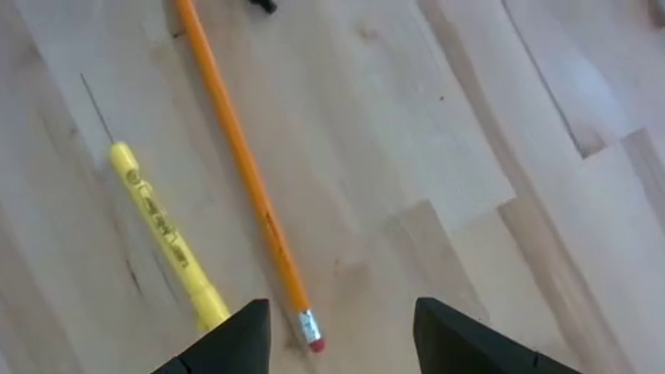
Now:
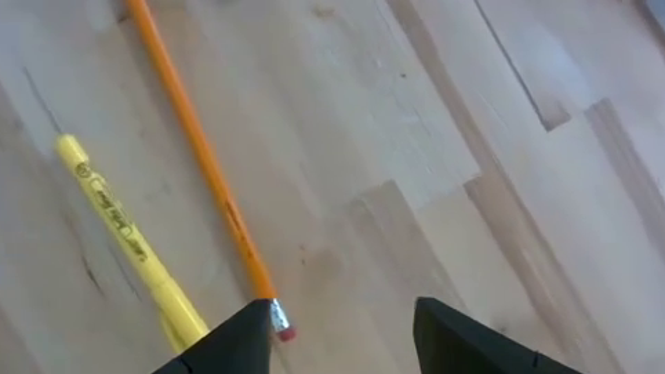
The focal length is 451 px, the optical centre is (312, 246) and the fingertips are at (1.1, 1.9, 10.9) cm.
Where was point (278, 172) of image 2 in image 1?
[318, 187]
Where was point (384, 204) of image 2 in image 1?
[419, 224]
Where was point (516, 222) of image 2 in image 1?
[549, 250]
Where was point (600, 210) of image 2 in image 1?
[633, 239]
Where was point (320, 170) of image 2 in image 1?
[358, 187]
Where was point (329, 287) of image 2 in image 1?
[360, 301]
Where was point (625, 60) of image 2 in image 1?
[664, 90]
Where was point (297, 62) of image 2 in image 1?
[340, 82]
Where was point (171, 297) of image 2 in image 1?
[210, 304]
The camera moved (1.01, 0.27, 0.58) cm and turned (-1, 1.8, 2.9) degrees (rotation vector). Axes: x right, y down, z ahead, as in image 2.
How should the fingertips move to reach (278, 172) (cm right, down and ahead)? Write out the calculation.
Same point in image 1: (318, 187)
Lens distortion: small
With the camera's turn undone = (318, 187) rotated by (1, -1.8, -2.9) degrees = (301, 179)
Shift in x = 301 - 278 = 23 px
Pixels from centre = 301 - 312 = -11 px
Depth = (focal length * move right - pixels from centre * move ahead) / shift = (451 * 1.01 - (-11) * 0.58) / 23 = (455.51 - (-6.38)) / 23 = 461.89 / 23 = 20.1 cm
Right of the camera = (x - centre x) * depth / focal length = (278 - 312) * 20.1 / 451 = -1.5 cm
Down from the camera = (y - centre y) * depth / focal length = (172 - 246) * 20.1 / 451 = -3.3 cm
From the fingertips = (right, down, depth) - fingertips = (-1.5, -3.3, 20.1) - (1.1, 1.9, 10.9) = (-2.6, -5.2, 9.2) cm
Between the fingers? no
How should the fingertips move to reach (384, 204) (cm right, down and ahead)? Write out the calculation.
Same point in image 1: (419, 224)
Lens distortion: small
With the camera's turn undone = (419, 224) rotated by (1, -1.8, -2.9) degrees = (403, 211)
Shift in x = 403 - 384 = 19 px
Pixels from centre = 403 - 312 = 91 px
Depth = (focal length * move right - pixels from centre * move ahead) / shift = (451 * 1.01 - 91 * 0.58) / 19 = (455.51 - 52.78) / 19 = 402.73 / 19 = 21.2 cm
Right of the camera = (x - centre x) * depth / focal length = (384 - 312) * 21.2 / 451 = 3.4 cm
Down from the camera = (y - centre y) * depth / focal length = (204 - 246) * 21.2 / 451 = -2.0 cm
From the fingertips = (right, down, depth) - fingertips = (3.4, -2.0, 21.2) - (1.1, 1.9, 10.9) = (2.3, -3.9, 10.3) cm
Between the fingers? no
